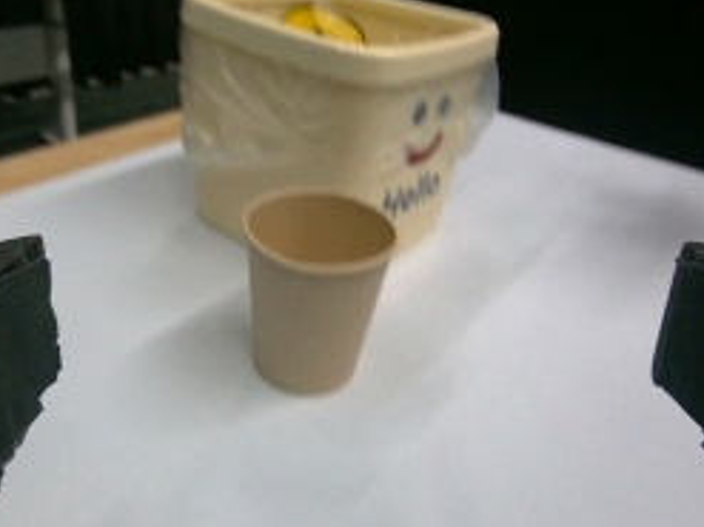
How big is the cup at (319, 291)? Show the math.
Real span ~ 10.0 cm
Opposite edges: (319, 192), (319, 391)
Apparent span = 391 - 192 = 199 px
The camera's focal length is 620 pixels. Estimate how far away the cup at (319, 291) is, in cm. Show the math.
Distance from the camera = focal length * real span / apparent span = 620 * 10.0 / 199 = 31.2 cm
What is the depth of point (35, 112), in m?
2.279
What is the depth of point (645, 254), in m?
0.457
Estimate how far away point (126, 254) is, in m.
0.400
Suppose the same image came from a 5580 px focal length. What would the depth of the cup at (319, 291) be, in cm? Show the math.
Distance from the camera = focal length * real span / apparent span = 5580 * 10.0 / 199 = 280.4 cm
